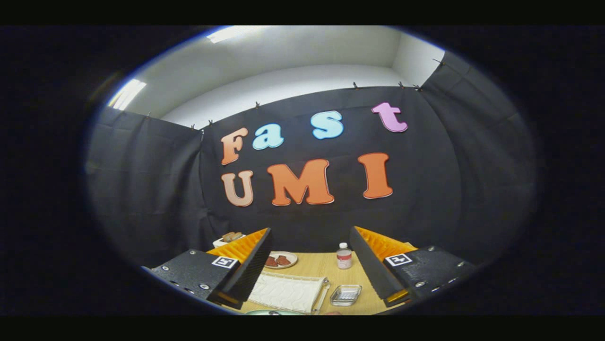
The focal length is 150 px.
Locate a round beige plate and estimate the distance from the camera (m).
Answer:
[292,257], 0.707 m

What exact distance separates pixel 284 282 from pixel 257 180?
2.160ft

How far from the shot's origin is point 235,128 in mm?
1011

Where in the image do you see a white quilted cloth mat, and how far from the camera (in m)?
(287,292), 0.434 m

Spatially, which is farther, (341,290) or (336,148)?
(336,148)

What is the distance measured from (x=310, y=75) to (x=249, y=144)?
4.217 ft

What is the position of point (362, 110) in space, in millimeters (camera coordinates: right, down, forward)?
(331, -453, 809)

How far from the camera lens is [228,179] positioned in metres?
0.967

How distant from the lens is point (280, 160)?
88.3cm

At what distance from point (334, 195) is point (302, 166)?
250 mm

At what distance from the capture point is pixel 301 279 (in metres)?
0.536

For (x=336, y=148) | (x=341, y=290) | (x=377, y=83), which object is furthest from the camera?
(x=377, y=83)

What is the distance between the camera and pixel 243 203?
91.5cm

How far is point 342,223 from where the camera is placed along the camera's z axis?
752 mm

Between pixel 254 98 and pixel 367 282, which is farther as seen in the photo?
pixel 254 98

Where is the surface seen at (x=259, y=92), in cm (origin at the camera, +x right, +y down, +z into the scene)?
(-54.8, -111.1, 147.1)

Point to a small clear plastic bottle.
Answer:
(344, 256)

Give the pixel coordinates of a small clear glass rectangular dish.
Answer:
(346,294)

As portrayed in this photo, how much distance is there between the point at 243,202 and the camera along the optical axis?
3.003ft

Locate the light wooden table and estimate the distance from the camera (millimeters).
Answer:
(321, 265), 643 millimeters

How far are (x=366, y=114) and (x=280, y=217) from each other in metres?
0.848

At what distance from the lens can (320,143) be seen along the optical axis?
0.841 m
